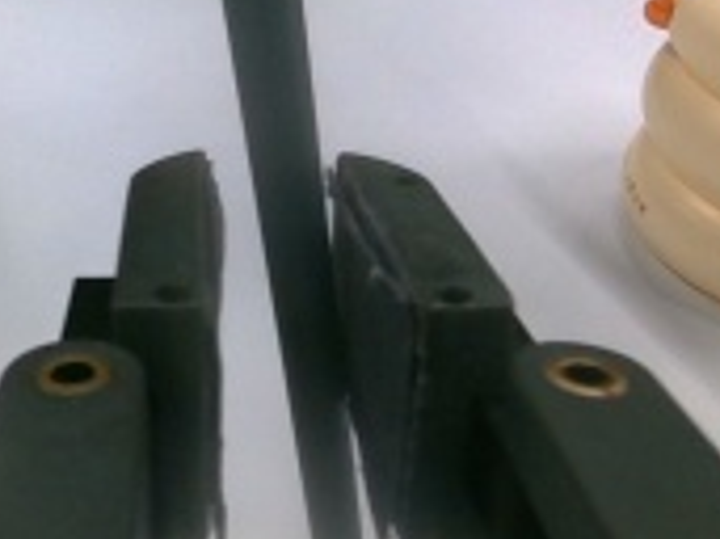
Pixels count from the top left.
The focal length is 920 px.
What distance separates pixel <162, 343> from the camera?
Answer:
75 mm
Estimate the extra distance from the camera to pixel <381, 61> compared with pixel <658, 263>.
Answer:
95 mm
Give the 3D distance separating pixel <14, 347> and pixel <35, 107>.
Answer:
145 mm
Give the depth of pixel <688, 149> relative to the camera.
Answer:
287 mm
